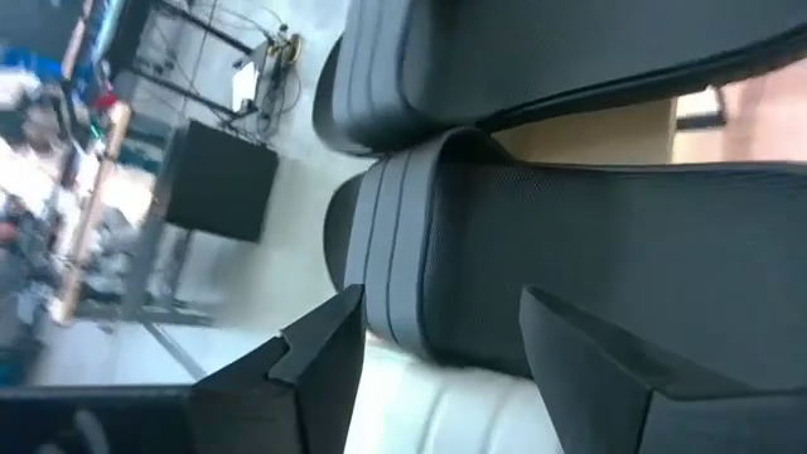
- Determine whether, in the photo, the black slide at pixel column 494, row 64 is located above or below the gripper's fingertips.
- above
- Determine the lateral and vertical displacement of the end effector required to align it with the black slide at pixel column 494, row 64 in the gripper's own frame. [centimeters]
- 2.7 centimetres right; 6.2 centimetres up
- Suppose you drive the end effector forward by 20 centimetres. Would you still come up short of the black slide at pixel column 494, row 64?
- no
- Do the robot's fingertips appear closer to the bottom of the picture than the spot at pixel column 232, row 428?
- no
